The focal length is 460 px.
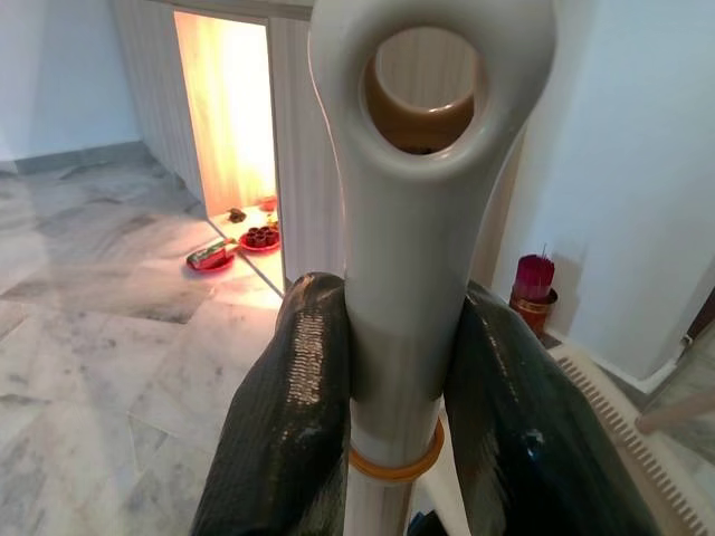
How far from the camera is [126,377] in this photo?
1103 mm

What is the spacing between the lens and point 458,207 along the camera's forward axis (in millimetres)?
65

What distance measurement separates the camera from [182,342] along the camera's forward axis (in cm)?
121.6

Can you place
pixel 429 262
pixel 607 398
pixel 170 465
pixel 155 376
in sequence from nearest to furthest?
1. pixel 429 262
2. pixel 607 398
3. pixel 170 465
4. pixel 155 376

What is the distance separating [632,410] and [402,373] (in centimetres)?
49.8

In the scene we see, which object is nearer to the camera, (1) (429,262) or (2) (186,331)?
(1) (429,262)

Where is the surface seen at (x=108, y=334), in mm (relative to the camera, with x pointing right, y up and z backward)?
(-689, -182, -1228)

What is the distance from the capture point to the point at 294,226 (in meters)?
1.179

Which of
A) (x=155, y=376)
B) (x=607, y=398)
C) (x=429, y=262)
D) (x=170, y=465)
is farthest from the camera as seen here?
(x=155, y=376)

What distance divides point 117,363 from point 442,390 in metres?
1.244

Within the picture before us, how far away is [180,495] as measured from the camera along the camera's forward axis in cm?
87.2

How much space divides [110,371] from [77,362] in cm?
9.8

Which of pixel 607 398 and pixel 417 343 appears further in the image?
pixel 607 398

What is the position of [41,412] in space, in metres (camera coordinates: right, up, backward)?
(-0.716, -0.324, -1.011)

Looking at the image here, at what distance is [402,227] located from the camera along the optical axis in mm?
66

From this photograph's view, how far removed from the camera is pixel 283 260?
1.308 meters

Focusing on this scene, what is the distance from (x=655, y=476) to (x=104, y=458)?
962mm

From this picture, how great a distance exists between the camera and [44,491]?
0.871m

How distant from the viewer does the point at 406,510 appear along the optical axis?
0.127 m

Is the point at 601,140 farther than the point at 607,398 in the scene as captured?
Yes

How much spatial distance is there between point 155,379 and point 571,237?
1039 mm

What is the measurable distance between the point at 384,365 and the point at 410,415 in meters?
0.019

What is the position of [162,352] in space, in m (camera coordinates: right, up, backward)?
(-0.522, -0.221, -1.181)
